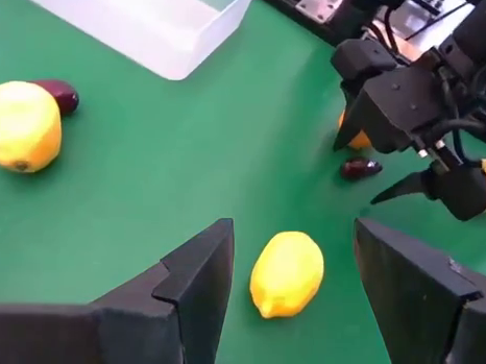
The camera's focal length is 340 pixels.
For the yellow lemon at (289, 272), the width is 53 mm.
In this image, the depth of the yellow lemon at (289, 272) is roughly 234 mm.
